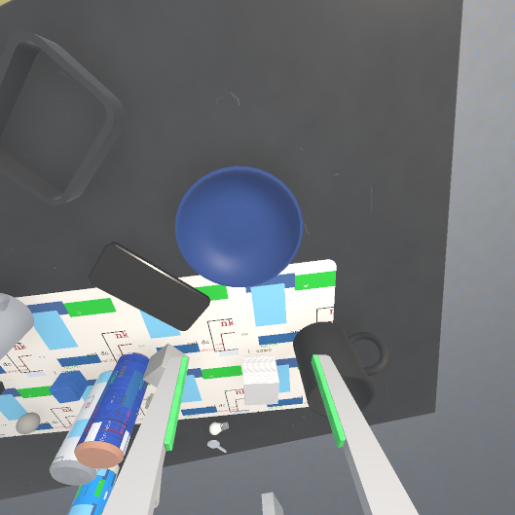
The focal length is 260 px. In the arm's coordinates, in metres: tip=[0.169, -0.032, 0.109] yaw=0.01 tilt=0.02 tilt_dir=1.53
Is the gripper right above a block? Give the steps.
Block: pixel (260, 380)
Where the gripper would land: (241, 225)
Error right in the image ≈ 0.027 m
Error up in the image ≈ -0.211 m
Image right, in the arm's axes = (cos(yaw), sin(yaw)) = (cos(0.01), sin(0.01)) = (1.000, 0.010)
Image up, in the arm's axes = (-sin(yaw), cos(yaw)) = (-0.010, 1.000)
Move = error right * image right + error up * image up = 0.027 * (1.000, 0.010) + (-0.211) * (-0.010, 1.000) = (0.029, -0.211) m
New position = tip + move = (0.169, -0.032) + (0.029, -0.211) = (0.198, -0.243) m
Distance to move = sqrt(0.029^2 + (-0.211)^2) = 0.213 m
Lined up (within 0.02 m)? 0.213 >= 0.02, so no
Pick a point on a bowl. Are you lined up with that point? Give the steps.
Bowl: pixel (239, 226)
Where the gripper would land: (241, 225)
Error right in the image ≈ -0.003 m
Error up in the image ≈ 0.000 m
Image right, in the arm's axes = (cos(yaw), sin(yaw)) = (cos(0.01), sin(0.01)) = (1.000, 0.010)
Image up, in the arm's axes = (-sin(yaw), cos(yaw)) = (-0.010, 1.000)
Move = error right * image right + error up * image up = -0.003 * (1.000, 0.010) + 0.000 * (-0.010, 1.000) = (-0.003, 0.000) m
New position = tip + move = (0.169, -0.032) + (-0.003, 0.000) = (0.166, -0.032) m
Distance to move = sqrt((-0.003)^2 + 0.000^2) = 0.003 m
Lined up (within 0.02 m)? 0.003 < 0.02, so yes
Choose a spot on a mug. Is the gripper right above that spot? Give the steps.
Mug: pixel (344, 359)
Where the gripper would land: (241, 225)
Error right in the image ≈ 0.123 m
Error up in the image ≈ -0.145 m
Image right, in the arm's axes = (cos(yaw), sin(yaw)) = (cos(0.01), sin(0.01)) = (1.000, 0.010)
Image up, in the arm's axes = (-sin(yaw), cos(yaw)) = (-0.010, 1.000)
Move = error right * image right + error up * image up = 0.123 * (1.000, 0.010) + (-0.145) * (-0.010, 1.000) = (0.124, -0.144) m
New position = tip + move = (0.169, -0.032) + (0.124, -0.144) = (0.293, -0.176) m
Distance to move = sqrt(0.124^2 + (-0.144)^2) = 0.190 m
Lined up (within 0.02 m)? 0.190 >= 0.02, so no
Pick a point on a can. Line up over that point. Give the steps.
Can: pixel (114, 415)
Where the gripper would land: (241, 225)
Error right in the image ≈ -0.151 m
Error up in the image ≈ -0.199 m
Image right, in the arm's axes = (cos(yaw), sin(yaw)) = (cos(0.01), sin(0.01)) = (1.000, 0.010)
Image up, in the arm's axes = (-sin(yaw), cos(yaw)) = (-0.010, 1.000)
Move = error right * image right + error up * image up = -0.151 * (1.000, 0.010) + (-0.199) * (-0.010, 1.000) = (-0.149, -0.201) m
New position = tip + move = (0.169, -0.032) + (-0.149, -0.201) = (0.020, -0.233) m
Distance to move = sqrt((-0.149)^2 + (-0.201)^2) = 0.250 m
Already lined up (within 0.02 m)? 0.250 >= 0.02, so no
